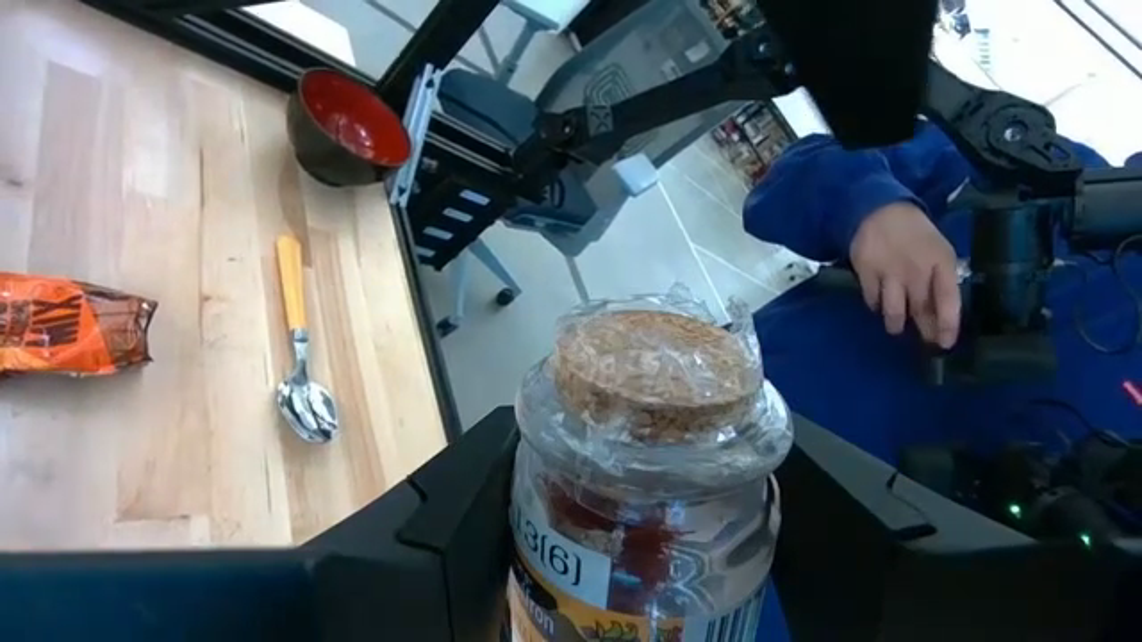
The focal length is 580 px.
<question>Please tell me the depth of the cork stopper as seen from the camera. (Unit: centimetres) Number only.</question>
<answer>7.5</answer>
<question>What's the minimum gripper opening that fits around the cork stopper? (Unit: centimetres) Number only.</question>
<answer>2.7</answer>
